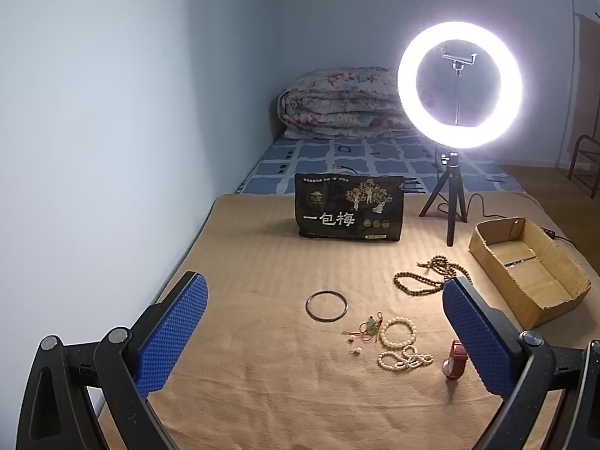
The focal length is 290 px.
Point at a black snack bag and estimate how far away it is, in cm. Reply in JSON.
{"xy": [348, 207], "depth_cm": 60.8}
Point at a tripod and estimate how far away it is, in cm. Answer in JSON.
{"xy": [456, 196], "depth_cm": 58.6}
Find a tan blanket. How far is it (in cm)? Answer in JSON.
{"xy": [261, 380], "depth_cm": 33.6}
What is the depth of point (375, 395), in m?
0.310
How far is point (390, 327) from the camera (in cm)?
41.2
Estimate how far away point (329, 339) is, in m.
0.401
